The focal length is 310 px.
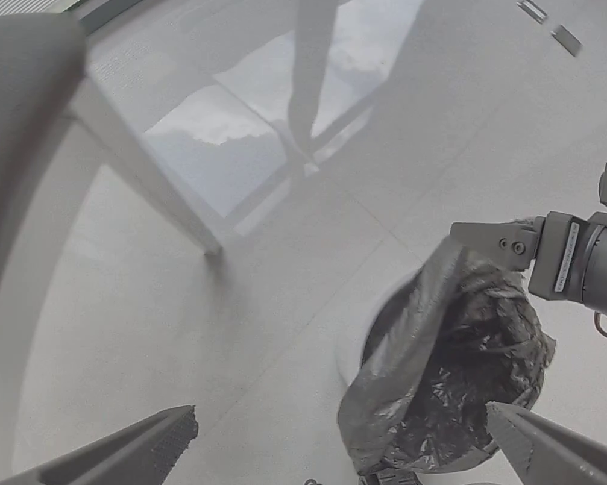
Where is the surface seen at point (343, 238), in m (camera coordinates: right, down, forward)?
(0.072, -0.007, 0.561)

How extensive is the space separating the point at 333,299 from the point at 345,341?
2.92 inches

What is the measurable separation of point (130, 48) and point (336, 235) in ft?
2.195

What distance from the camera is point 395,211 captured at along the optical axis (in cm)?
58.1

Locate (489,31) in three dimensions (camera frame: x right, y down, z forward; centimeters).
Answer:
(55.1, -65.8, 74.9)

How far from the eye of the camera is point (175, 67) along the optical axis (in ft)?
2.072

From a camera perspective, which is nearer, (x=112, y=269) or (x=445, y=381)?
(x=445, y=381)

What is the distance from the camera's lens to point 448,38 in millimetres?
718

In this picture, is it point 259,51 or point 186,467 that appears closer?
point 186,467

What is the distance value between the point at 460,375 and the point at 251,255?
38.1 centimetres

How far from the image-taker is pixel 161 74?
24.63 inches

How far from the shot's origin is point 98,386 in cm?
46.7

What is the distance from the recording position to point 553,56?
760 mm

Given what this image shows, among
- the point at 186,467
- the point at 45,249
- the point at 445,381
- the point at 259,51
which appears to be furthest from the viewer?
the point at 259,51

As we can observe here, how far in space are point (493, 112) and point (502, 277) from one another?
0.571 meters

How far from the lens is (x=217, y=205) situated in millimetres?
561

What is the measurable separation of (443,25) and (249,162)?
0.692 metres

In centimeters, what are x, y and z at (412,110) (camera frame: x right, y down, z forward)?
(23.8, -29.7, 64.4)

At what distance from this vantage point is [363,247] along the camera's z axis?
0.560 m

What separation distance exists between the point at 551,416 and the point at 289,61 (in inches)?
38.57

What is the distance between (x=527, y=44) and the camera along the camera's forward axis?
758 mm

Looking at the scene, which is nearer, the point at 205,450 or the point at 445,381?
the point at 445,381

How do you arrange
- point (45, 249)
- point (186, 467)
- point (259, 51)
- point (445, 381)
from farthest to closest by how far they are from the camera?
point (259, 51) > point (45, 249) > point (186, 467) > point (445, 381)
